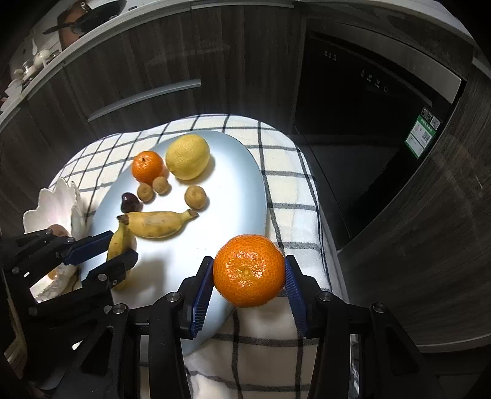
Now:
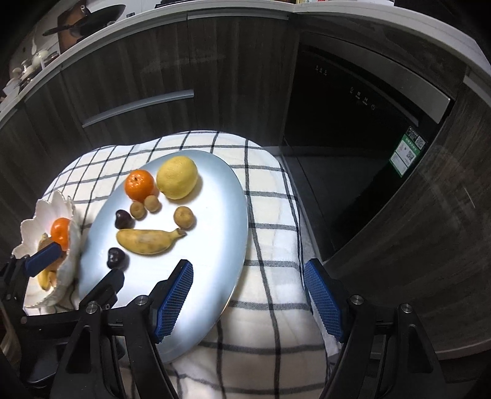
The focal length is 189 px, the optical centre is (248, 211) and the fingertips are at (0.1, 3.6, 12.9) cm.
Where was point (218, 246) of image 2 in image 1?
[234, 227]
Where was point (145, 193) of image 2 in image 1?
[153, 174]
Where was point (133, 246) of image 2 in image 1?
[140, 230]
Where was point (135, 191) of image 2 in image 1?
[142, 172]
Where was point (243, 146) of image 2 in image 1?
[256, 127]
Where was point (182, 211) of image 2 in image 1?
[194, 190]
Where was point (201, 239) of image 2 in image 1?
[214, 220]
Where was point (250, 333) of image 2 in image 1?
[269, 324]
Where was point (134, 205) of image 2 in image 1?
[142, 187]
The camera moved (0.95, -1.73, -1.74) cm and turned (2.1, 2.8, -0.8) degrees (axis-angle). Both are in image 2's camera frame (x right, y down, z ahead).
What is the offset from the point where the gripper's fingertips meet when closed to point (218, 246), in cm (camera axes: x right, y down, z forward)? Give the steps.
Same point in image 1: (234, 227)
Lens distortion: too large to triangulate
Estimated depth ~ 22.1 cm
Right of the camera = (x - centre x) * depth / focal length = (218 - 248) * 22.1 / 189 = -3.5 cm
Down from the camera = (y - centre y) * depth / focal length = (246 - 211) * 22.1 / 189 = 4.1 cm
From the fingertips = (right, down, depth) - fingertips = (-3.5, 4.1, 22.1) - (0.1, 3.6, 12.9) = (-3.6, 0.5, 9.2) cm
Would closing now pinch that exact spot? no
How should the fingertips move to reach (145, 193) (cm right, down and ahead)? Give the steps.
Same point in image 1: (153, 174)
Lens distortion: too large to triangulate
Estimated depth ~ 23.8 cm
Right of the camera ~ -14.6 cm
Down from the camera ~ -2.6 cm
From the fingertips = (right, down, depth) - fingertips = (-14.6, -2.6, 23.8) - (0.1, 3.6, 12.9) = (-14.7, -6.2, 10.9) cm
Would closing now pinch that exact spot? no
